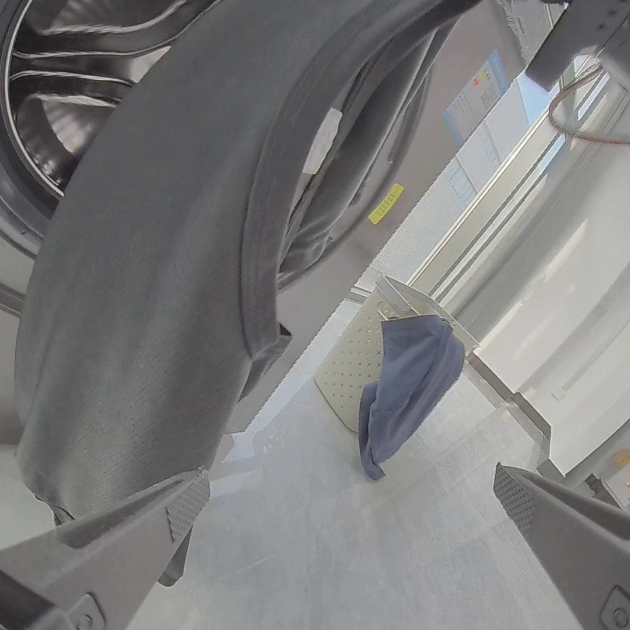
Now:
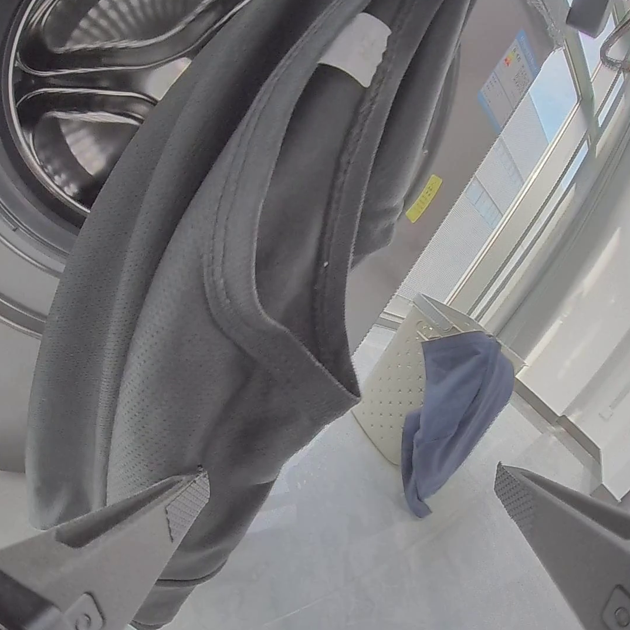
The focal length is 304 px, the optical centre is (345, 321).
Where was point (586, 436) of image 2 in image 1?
[538, 414]
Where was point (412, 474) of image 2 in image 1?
[368, 440]
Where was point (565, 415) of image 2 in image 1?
[519, 392]
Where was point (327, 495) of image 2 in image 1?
[291, 458]
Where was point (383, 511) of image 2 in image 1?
[342, 473]
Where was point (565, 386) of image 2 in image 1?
[520, 366]
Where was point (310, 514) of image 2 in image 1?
[275, 474]
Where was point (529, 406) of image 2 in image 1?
[485, 382]
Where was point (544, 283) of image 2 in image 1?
[509, 266]
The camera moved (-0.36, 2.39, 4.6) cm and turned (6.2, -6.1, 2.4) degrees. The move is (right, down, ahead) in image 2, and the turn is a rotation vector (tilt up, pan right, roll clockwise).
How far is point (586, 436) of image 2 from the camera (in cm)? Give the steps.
Same point in image 1: (538, 414)
Lens distortion: too large to triangulate
Estimated depth ≈ 179.3 cm
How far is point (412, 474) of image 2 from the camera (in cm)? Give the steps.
Same point in image 1: (368, 440)
Lens distortion: too large to triangulate
Estimated depth ≈ 54.9 cm
